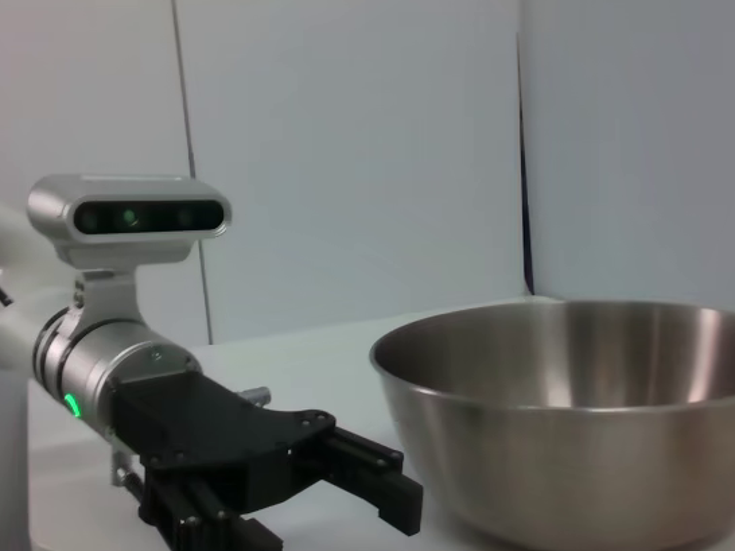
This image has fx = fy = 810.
**Question:** For my depth test, please say which of the surface at (x=520, y=173) and the surface at (x=151, y=50) is the farther object. Reply in plain English.
**Answer:** It would be the surface at (x=520, y=173).

**Question:** How far off is the bowl near (x=584, y=418) from whoever took this picture in mm? Reply in plain English.
**Answer:** The camera is 361 mm from the bowl near (x=584, y=418).

**Question:** whats closer to the camera the surface at (x=377, y=410) or the surface at (x=454, y=275)
Reply in plain English.
**Answer:** Closer: the surface at (x=377, y=410)

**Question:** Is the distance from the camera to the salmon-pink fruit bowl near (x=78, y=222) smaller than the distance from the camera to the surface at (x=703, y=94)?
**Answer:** The camera can't see the salmon-pink fruit bowl from here.

